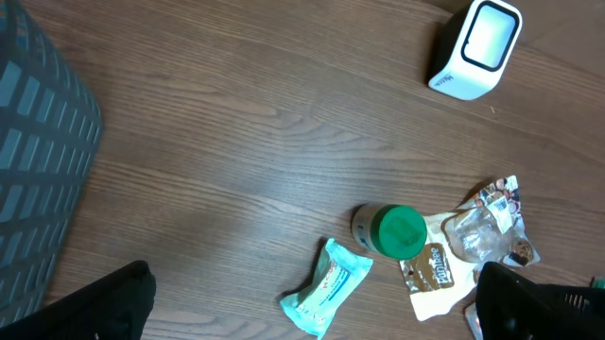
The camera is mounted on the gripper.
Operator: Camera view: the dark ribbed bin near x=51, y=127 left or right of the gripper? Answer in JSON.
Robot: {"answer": "left"}
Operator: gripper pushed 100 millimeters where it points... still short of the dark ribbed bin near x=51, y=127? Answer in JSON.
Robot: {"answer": true}
